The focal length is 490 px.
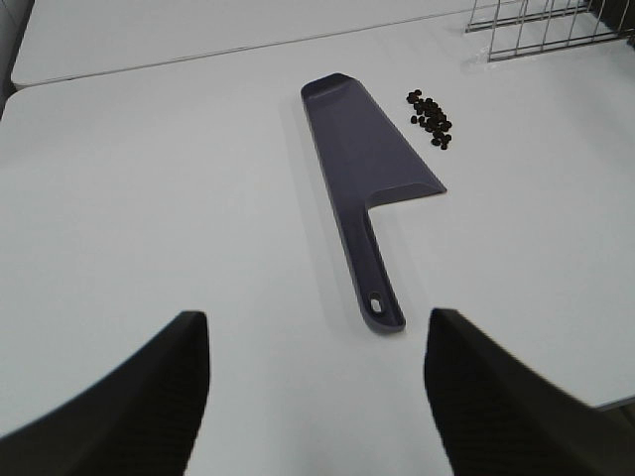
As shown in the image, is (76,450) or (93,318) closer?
(76,450)

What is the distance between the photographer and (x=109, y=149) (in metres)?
0.57

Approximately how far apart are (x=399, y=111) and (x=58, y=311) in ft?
1.36

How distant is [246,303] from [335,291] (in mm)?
78

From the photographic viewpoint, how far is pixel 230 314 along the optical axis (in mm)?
418

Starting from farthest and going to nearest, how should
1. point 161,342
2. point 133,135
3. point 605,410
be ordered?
point 133,135 > point 605,410 > point 161,342

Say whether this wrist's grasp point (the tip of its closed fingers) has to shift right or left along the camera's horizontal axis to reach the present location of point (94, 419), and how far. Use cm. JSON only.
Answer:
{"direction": "left", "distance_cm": 3.2}

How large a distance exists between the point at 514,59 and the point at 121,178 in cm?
50.3

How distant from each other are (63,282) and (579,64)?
63.7 centimetres

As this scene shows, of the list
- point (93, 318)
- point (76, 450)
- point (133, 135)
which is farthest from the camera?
point (133, 135)

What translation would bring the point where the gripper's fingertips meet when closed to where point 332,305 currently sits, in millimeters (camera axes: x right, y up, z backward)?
(15, -45, -297)

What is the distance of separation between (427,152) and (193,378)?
1.520 feet

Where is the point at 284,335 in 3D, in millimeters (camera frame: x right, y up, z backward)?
(-26, -98, -403)

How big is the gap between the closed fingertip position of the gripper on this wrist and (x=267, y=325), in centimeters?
29.7

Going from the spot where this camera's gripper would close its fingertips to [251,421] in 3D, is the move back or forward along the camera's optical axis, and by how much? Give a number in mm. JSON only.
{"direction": "forward", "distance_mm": 238}

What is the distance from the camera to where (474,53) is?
0.65 m

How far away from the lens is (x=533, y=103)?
0.58m

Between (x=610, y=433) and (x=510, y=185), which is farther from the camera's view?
(x=510, y=185)

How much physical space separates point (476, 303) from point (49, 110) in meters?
0.56

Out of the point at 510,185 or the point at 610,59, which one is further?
the point at 610,59

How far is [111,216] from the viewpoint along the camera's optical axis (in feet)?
1.64

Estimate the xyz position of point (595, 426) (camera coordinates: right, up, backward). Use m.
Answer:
(0.040, -0.030, -0.071)

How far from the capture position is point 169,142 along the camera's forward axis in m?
0.57

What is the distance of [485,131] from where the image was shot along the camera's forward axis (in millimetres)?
550

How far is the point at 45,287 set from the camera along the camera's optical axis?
44.9cm

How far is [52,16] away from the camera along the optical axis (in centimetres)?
79.1

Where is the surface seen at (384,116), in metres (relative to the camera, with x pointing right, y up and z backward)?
(0.080, 0.117, -0.572)
